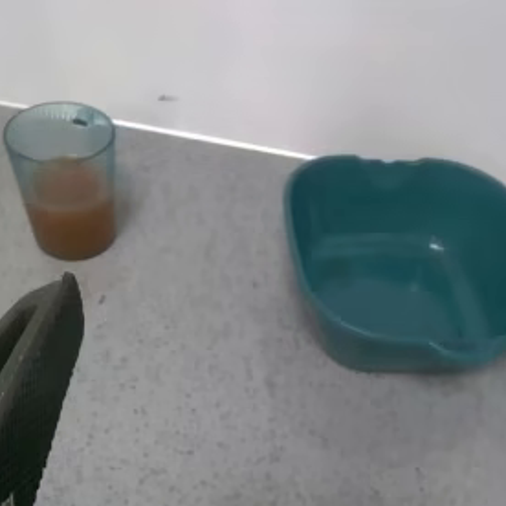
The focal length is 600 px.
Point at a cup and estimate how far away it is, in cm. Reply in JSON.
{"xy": [63, 178], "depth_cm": 44.8}
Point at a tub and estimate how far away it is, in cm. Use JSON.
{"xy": [418, 259], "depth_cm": 56.0}
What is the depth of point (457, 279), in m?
0.545
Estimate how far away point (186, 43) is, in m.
0.584
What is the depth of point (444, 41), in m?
0.546
